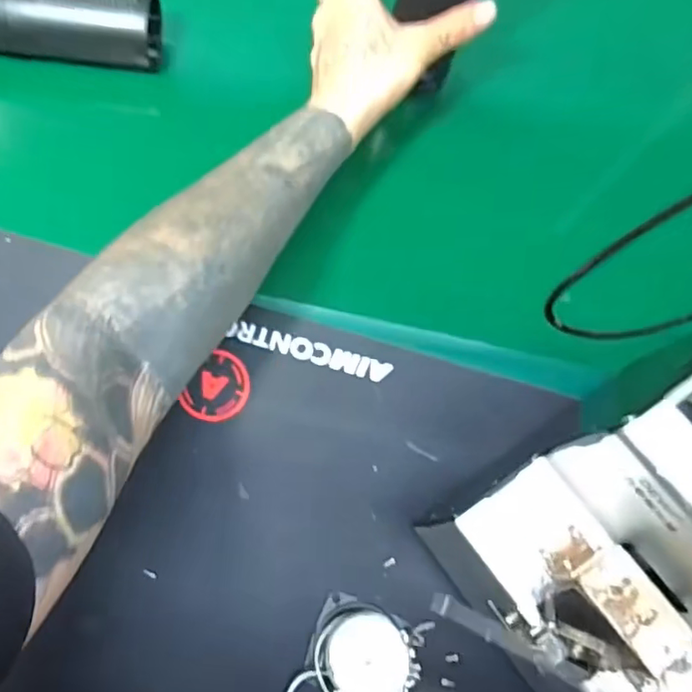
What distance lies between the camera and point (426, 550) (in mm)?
352

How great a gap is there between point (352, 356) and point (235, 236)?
12.6 cm

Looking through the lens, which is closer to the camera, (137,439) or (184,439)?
(137,439)

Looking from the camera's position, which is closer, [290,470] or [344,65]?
[290,470]

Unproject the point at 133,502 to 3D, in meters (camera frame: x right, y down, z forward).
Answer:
(-0.130, 0.095, 0.332)

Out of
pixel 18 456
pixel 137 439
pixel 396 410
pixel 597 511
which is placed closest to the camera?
pixel 18 456

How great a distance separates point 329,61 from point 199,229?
189mm

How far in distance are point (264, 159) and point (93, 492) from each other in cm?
21.4

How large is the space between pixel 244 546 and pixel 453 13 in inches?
14.95

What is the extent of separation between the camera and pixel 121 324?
0.827 ft

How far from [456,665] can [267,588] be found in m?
0.112

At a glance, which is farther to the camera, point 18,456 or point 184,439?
point 184,439

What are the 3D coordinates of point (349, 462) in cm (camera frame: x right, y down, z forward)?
(-0.1, 7.4, 37.0)

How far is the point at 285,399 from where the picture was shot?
0.375 metres

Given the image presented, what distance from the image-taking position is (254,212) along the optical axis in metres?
0.319

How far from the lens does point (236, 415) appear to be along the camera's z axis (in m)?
0.365

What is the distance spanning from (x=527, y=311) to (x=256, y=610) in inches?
29.36

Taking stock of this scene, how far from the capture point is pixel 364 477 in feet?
1.206

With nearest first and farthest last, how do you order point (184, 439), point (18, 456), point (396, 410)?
point (18, 456) → point (184, 439) → point (396, 410)

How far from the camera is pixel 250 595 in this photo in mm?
333

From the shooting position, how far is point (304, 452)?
0.365m

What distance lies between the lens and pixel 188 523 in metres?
0.337

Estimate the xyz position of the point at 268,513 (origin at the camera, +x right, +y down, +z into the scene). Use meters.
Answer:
(-0.050, 0.103, 0.348)
